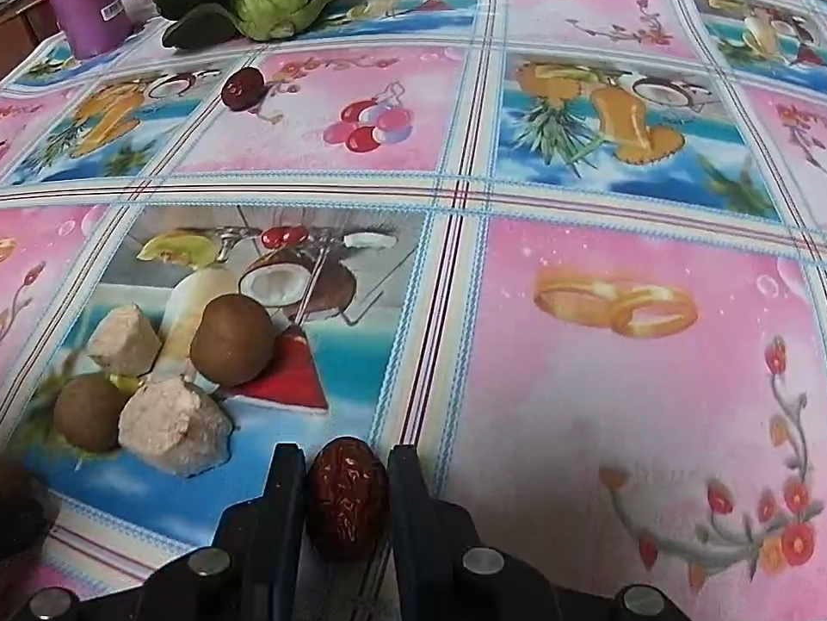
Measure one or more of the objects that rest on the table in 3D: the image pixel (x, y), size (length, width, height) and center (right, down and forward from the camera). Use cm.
1. white beige chunk: [172, 425]; [2.6, 2.3, 1.8]; [-6.3, 3.3, 12.9] cm

